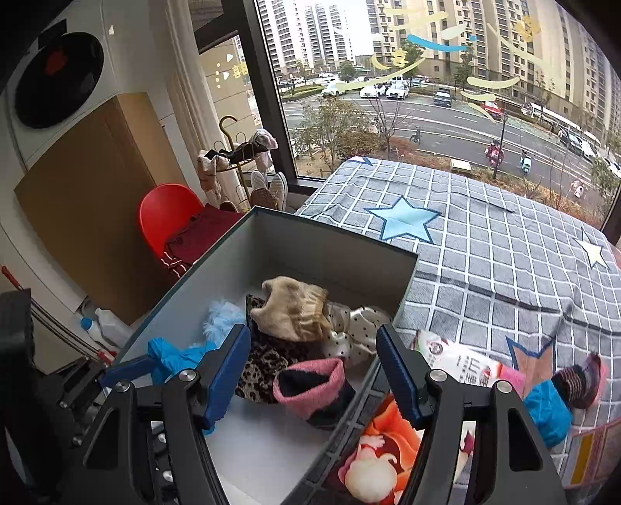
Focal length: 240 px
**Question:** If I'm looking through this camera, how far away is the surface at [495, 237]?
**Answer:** 315mm

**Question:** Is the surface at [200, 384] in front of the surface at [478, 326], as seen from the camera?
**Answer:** Yes

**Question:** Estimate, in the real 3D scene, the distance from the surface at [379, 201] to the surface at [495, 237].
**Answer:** 222mm

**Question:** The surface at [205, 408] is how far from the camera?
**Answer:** 63mm

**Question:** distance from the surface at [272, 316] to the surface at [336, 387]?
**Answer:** 85mm

